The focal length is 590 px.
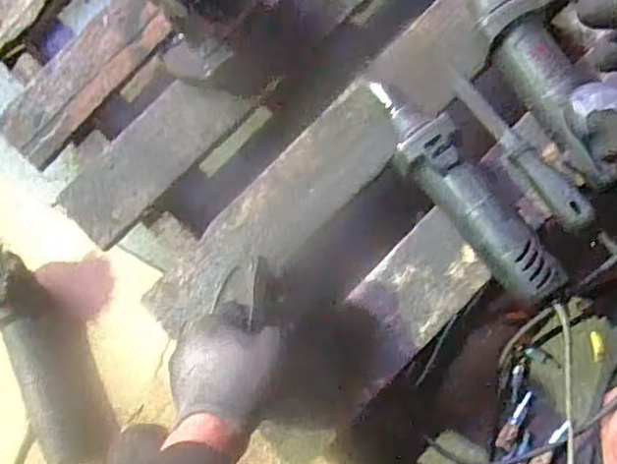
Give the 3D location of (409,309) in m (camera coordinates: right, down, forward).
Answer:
(0.102, 0.078, 0.604)

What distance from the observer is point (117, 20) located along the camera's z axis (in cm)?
70.0

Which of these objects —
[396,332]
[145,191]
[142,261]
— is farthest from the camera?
[142,261]

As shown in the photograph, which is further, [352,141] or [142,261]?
[142,261]

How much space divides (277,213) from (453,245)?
0.187m

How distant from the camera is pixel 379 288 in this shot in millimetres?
609

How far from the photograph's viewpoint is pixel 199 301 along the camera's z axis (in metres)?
0.634

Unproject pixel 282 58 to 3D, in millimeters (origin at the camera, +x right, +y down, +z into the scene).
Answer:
(-30, -197, 673)

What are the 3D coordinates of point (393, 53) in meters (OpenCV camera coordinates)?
(0.092, -0.193, 0.642)

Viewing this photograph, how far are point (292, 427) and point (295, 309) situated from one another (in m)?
0.118

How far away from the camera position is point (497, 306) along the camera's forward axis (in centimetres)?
68.6

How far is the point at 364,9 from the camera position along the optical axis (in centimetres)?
67.9

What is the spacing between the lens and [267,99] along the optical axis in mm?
680

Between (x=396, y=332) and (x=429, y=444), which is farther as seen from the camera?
(x=429, y=444)

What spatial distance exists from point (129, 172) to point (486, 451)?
1.681 feet

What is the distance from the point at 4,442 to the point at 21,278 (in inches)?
9.67

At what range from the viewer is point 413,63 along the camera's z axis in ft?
2.091

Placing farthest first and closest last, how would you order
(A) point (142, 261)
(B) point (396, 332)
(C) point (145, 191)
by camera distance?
(A) point (142, 261)
(C) point (145, 191)
(B) point (396, 332)

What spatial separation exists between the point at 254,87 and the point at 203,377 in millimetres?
354

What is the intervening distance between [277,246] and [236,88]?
0.601 feet

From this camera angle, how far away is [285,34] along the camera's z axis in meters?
0.669

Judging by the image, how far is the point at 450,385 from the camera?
69.1cm

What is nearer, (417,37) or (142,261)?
(417,37)
